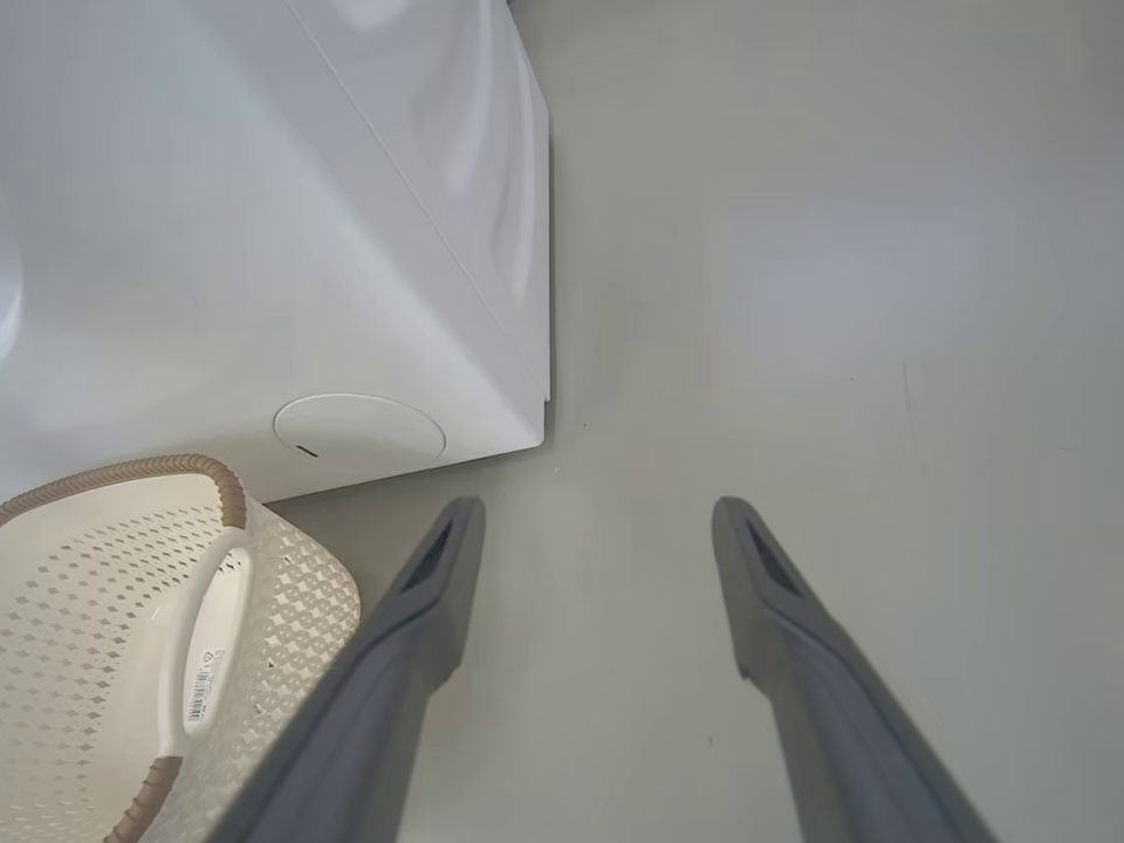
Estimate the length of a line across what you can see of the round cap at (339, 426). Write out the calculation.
True span ~ 10.5 cm
Endpoints: (281, 409), (438, 456)
Apparent span = sqrt((438 - 281)**2 + (456 - 409)**2) = 164 px
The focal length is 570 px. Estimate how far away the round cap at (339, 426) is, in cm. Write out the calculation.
Distance = focal length * true span / apparent span = 570 * 10.5 / 164 = 36.5 cm
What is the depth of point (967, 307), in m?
0.36
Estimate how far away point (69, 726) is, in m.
0.42
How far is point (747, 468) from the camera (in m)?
0.36
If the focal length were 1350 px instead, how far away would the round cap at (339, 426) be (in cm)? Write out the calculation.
Distance = focal length * true span / apparent span = 1350 * 10.5 / 164 = 86.4 cm
